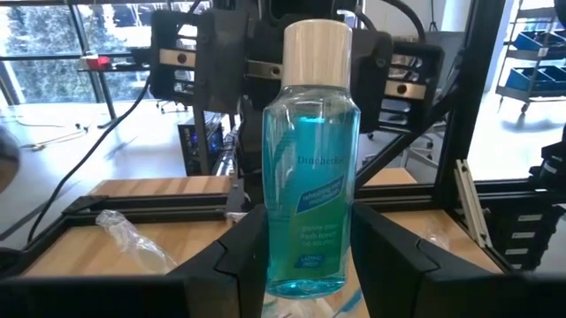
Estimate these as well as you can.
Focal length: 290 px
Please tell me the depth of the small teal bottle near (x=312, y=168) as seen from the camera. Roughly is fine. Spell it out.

nine centimetres

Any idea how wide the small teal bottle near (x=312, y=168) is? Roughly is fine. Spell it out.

three centimetres

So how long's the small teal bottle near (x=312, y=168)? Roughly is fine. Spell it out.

nine centimetres

